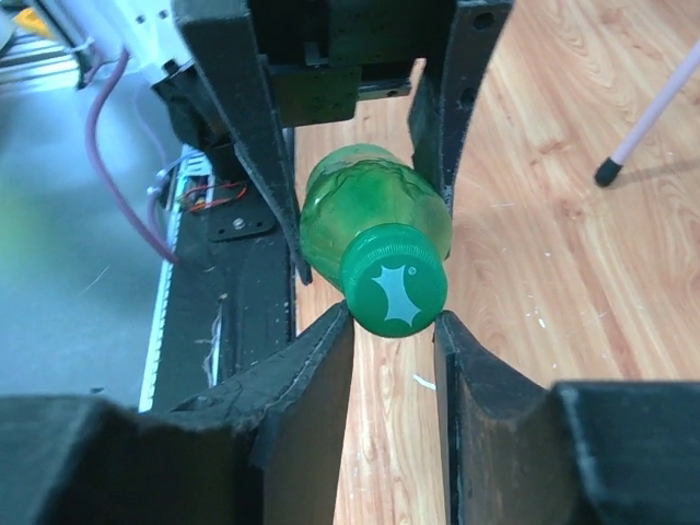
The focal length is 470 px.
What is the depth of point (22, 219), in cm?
53.6
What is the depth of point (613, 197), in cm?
46.0
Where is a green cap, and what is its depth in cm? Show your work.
Position in the image: (392, 273)
Opposite edges: (378, 225), (408, 335)
Apparent size = √((408 - 378)² + (335 - 225)²) = 114 px
Real size ≈ 3.3 cm
Depth = focal length × real size / apparent size = 470 × 3.3 / 114 = 13.6 cm
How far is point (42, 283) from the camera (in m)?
0.478
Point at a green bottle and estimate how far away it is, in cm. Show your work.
Position in the image: (350, 221)
Opposite edges: (329, 280), (434, 193)
Apparent size = √((434 - 329)² + (280 - 193)²) = 136 px
Real size ≈ 5.3 cm
Depth = focal length × real size / apparent size = 470 × 5.3 / 136 = 18.3 cm
